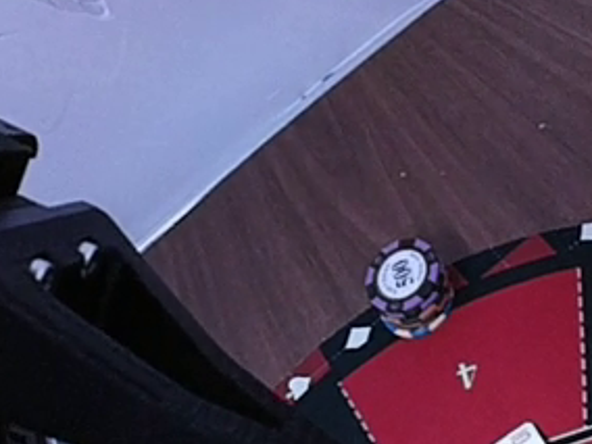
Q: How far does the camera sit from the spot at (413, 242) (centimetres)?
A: ~35.0 cm
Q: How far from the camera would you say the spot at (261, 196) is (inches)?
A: ~18.6 in
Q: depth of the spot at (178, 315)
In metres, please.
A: ~0.138 m
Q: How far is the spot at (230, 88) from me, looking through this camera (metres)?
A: ~0.543 m
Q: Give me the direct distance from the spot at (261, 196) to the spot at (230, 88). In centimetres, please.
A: ~11.5 cm
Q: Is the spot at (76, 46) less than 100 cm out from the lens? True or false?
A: true
